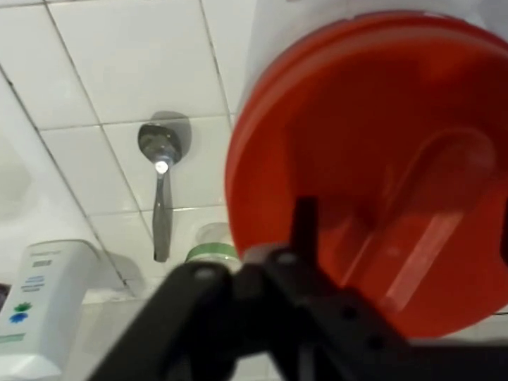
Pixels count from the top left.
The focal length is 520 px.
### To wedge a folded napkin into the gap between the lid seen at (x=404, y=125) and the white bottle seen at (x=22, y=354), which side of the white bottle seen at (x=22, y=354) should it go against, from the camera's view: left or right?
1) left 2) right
2)

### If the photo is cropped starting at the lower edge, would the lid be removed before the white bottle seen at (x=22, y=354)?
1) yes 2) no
2)

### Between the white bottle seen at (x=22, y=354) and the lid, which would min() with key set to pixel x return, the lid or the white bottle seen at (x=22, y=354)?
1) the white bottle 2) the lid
1)

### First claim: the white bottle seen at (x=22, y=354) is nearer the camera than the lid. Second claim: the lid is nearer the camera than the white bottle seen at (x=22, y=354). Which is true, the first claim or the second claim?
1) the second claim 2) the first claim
1)

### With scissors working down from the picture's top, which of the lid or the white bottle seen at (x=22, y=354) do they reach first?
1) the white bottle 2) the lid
2)

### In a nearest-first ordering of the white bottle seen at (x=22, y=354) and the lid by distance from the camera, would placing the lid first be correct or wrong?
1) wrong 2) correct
2)

